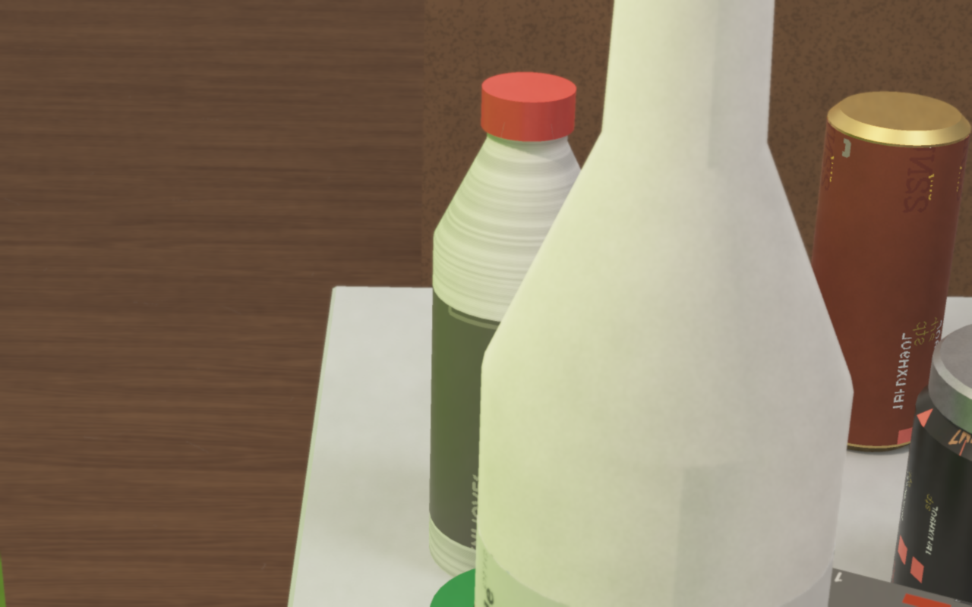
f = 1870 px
1. how far behind pixel (716,159), depth-wise, is the can at pixel (888,249)?
14 inches
2. At what distance from the camera does pixel (540,362) appear?
14 inches
3. Which of pixel (548,224) and pixel (882,330) is at the greater distance from the camera?
pixel (882,330)
